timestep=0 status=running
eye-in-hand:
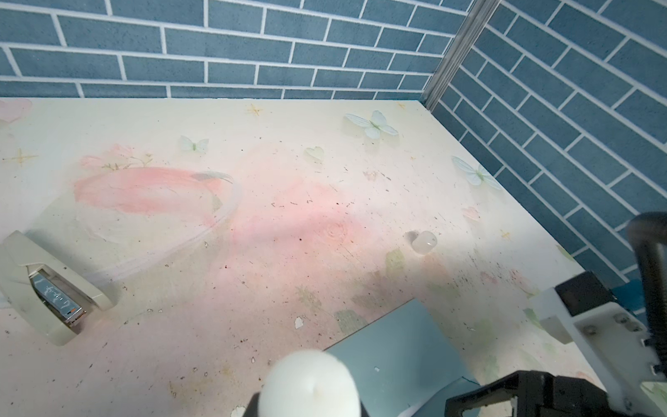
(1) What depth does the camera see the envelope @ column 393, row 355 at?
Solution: Around 304mm
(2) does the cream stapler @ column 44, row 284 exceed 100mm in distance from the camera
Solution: Yes
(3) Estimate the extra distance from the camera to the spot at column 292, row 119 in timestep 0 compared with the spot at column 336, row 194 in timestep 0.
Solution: Around 90mm
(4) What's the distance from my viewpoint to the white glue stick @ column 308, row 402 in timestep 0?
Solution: Around 64mm
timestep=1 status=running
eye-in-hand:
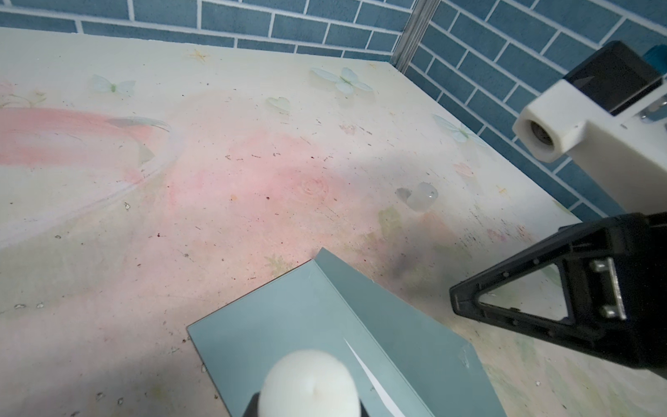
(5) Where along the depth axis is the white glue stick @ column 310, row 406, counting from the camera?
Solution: Around 64mm
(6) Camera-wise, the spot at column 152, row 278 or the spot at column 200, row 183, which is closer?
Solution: The spot at column 152, row 278
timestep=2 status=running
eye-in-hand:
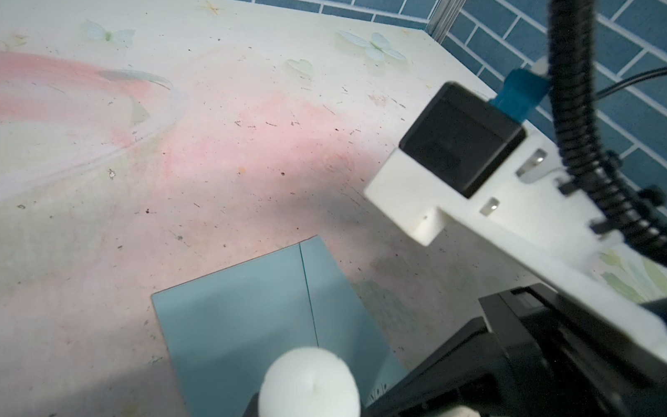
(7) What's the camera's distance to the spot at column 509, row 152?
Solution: Around 96mm
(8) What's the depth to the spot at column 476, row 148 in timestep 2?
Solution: Around 97mm
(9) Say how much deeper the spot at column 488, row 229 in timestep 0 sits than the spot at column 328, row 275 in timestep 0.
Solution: Around 183mm
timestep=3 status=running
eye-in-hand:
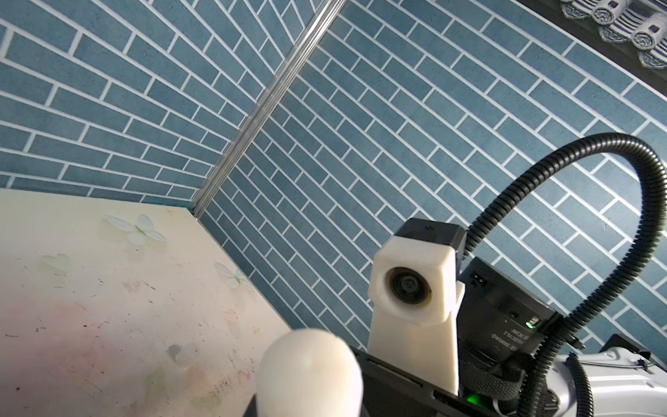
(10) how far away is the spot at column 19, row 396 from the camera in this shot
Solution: Around 220mm
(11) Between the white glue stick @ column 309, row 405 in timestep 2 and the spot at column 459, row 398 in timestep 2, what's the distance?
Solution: Around 57mm
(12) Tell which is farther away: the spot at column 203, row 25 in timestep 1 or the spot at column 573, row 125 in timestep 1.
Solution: The spot at column 203, row 25 in timestep 1
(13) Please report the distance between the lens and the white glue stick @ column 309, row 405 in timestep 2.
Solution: Around 63mm
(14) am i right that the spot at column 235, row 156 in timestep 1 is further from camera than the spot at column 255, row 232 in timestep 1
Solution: Yes
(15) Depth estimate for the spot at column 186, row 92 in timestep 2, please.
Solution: Around 248mm
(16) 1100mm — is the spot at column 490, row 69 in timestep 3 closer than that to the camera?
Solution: Yes
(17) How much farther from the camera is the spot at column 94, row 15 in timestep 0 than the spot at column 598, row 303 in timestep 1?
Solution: 225mm
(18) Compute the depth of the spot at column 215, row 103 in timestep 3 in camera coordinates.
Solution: Around 653mm
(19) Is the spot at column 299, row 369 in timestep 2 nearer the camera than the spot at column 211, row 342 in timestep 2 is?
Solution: Yes
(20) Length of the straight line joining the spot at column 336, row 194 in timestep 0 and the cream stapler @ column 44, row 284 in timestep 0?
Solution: Around 353mm
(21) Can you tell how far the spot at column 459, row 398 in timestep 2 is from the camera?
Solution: Around 91mm
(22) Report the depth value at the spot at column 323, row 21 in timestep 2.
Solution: Around 473mm
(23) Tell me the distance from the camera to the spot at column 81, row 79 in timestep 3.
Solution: Around 408mm
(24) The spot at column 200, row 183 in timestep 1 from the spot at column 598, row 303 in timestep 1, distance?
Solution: Around 278mm
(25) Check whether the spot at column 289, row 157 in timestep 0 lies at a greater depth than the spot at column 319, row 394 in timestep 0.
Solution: Yes
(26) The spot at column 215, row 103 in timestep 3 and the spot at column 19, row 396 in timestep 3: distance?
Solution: Around 587mm
